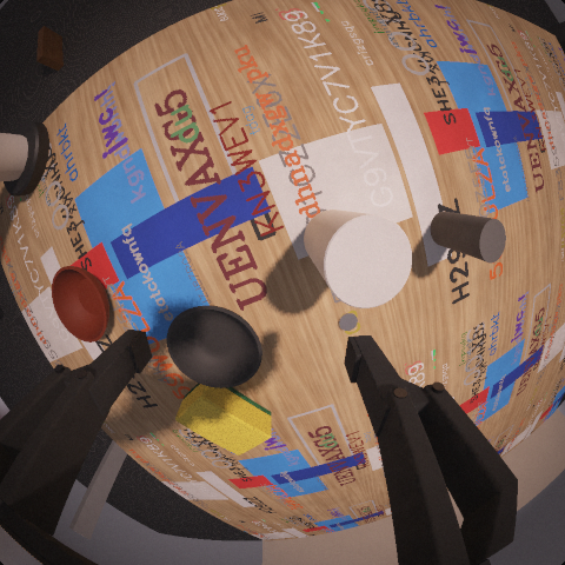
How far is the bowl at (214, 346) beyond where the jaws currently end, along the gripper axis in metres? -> 0.098 m
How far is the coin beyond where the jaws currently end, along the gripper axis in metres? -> 0.104 m
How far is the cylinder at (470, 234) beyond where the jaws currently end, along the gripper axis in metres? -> 0.054 m
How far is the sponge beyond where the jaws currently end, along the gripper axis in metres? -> 0.063 m
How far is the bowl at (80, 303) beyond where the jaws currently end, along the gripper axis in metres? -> 0.094 m
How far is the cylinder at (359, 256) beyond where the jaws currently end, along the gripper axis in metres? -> 0.020 m
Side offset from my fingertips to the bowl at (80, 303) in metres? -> left 0.201 m
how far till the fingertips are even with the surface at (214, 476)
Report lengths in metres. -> 0.097 m
